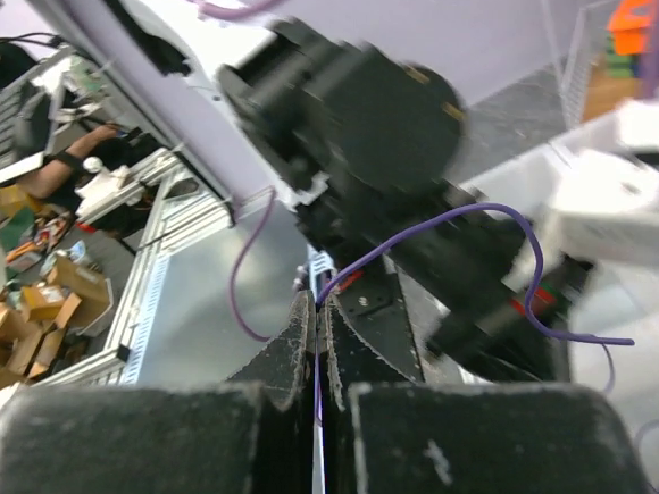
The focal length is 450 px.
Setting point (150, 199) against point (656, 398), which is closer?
point (656, 398)

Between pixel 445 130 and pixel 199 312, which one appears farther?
pixel 199 312

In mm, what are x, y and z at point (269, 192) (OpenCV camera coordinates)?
(-119, -109, 886)

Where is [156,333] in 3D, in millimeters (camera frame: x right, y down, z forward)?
(-307, 153, 780)

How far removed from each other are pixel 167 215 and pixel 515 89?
2.654 feet

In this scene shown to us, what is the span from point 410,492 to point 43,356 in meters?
2.923

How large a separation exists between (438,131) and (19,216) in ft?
16.237

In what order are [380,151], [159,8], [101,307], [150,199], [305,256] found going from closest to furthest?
[380,151], [159,8], [305,256], [150,199], [101,307]

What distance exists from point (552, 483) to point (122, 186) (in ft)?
4.832

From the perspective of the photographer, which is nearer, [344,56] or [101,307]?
[344,56]

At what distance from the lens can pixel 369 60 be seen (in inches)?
7.08

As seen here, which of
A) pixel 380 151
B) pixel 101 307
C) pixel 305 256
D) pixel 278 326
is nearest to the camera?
pixel 278 326

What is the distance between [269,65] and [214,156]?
607 mm

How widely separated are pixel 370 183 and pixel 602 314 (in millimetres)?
352

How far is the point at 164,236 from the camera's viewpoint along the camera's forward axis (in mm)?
1012

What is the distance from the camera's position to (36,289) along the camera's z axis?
2372 millimetres

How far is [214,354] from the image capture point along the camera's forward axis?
663mm

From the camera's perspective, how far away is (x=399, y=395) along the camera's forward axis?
0.129 feet

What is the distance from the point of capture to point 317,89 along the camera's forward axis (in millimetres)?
182

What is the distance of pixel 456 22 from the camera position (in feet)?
2.332

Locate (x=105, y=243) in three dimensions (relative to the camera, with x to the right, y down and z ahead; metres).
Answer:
(-1.672, -0.025, 3.266)

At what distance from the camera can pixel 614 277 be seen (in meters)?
0.432

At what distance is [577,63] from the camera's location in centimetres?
63.6
